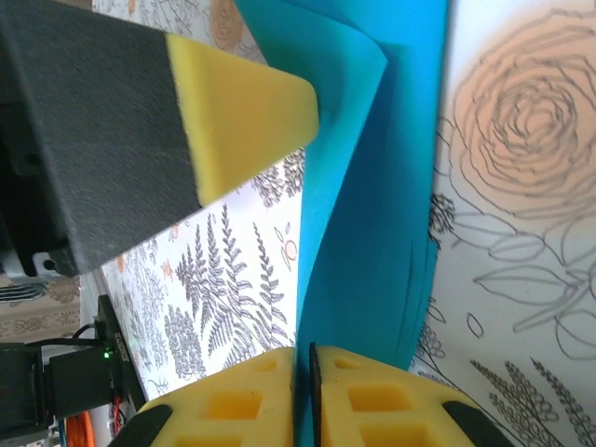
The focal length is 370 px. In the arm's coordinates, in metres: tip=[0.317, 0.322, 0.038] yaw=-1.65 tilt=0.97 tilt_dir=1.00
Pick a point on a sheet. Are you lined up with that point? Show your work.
Sheet: at (372, 233)
Where the gripper would land, going straight down: (361, 342)
Offset right in the picture ≈ 0.003 m
Offset up in the picture ≈ 0.032 m
Picture right, in the arm's axes = (cos(yaw), sin(yaw)) = (cos(-1.65), sin(-1.65)) = (-0.079, -0.997)
Picture up, in the arm's axes = (-sin(yaw), cos(yaw)) = (0.997, -0.079)
Move = offset right × picture right + offset up × picture up = 0.003 × (-0.079, -0.997) + 0.032 × (0.997, -0.079) = (0.032, -0.006) m
Goal = tip + move = (0.317, 0.322) + (0.032, -0.006) = (0.349, 0.316) m
Distance to move = √(0.032² + (-0.006)²) = 0.033 m
Lined up (within 0.02 m)? 0.033 ≥ 0.02, so no
